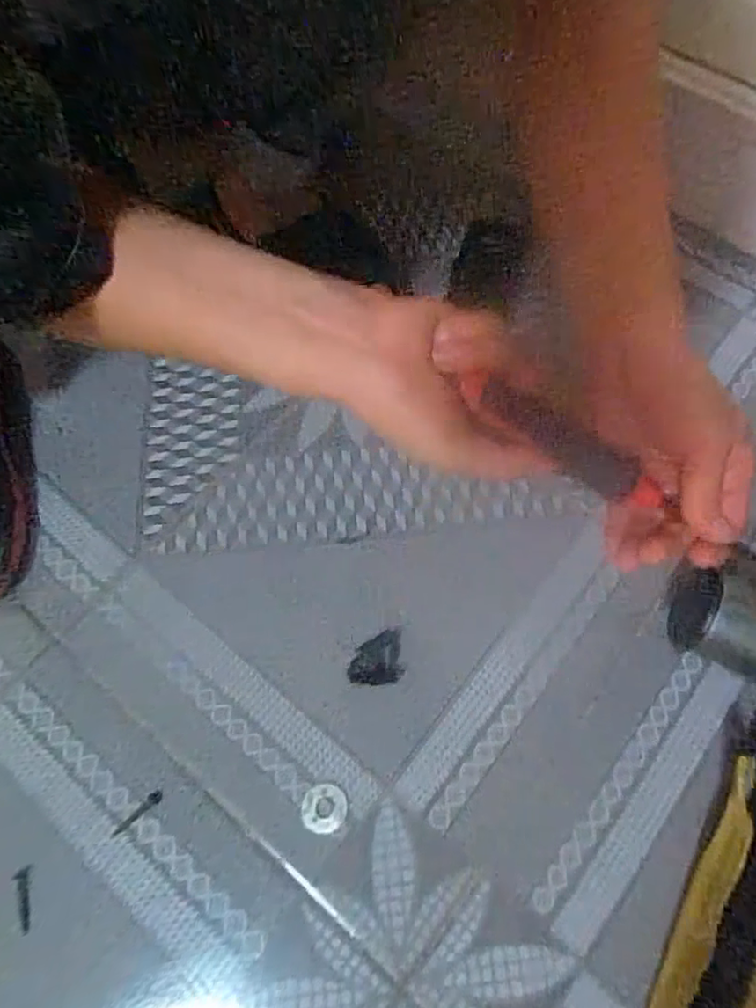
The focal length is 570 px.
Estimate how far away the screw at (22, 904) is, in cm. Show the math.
Edges: (22, 867), (22, 934)
Physical size ~ 3.9 cm
Apparent size = 934 - 867 = 67 px
Distance from the camera = focal length * physical size / apparent size = 570 * 3.9 / 67 = 33.2 cm
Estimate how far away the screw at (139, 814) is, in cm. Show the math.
Edges: (112, 837), (160, 789)
Physical size ~ 4.1 cm
Apparent size = sqrt((160 - 112)**2 + (837 - 789)**2) = 68 px
Distance from the camera = focal length * physical size / apparent size = 570 * 4.1 / 68 = 34.4 cm
